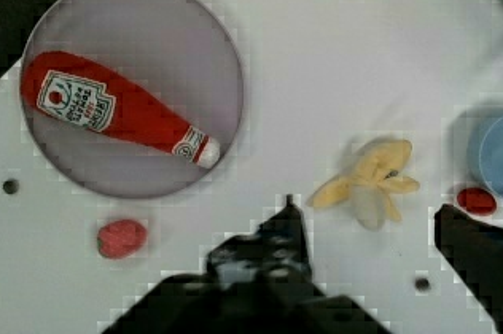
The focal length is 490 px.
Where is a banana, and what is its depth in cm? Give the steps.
Location: (370, 183)
Opposite edges: (352, 164), (400, 218)
Apparent span = sqrt((400 - 352)^2 + (218 - 164)^2) = 72 px
Actual span ≈ 8.2 cm
Depth = focal length * actual span / apparent span = 490 * 8.2 / 72 = 55.8 cm
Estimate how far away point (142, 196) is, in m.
0.562
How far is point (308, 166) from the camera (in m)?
0.562
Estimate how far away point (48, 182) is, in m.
0.566
